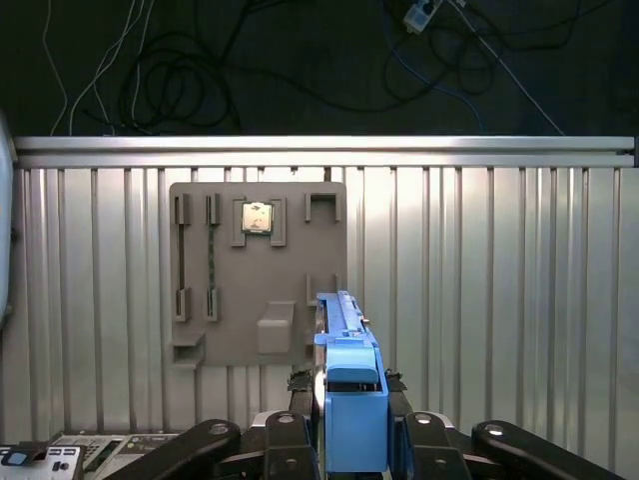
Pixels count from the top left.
Operator: Depth-wise, which is further back, the point at column 630, row 248 or the point at column 547, row 61?
Robot: The point at column 547, row 61
Operator: Determine whether the point at column 402, row 37 is located at a distance greater than 60 centimeters from the camera. Reply YES or NO.
Robot: YES
Operator: Checking: how far is the ribbed tabletop @ column 499, row 280 from the grey fixture tray @ column 240, row 290? Round it.
Robot: 32 centimeters
Operator: The point at column 402, row 37 from the point at column 136, row 300, distance? Round it.
Robot: 121 centimeters
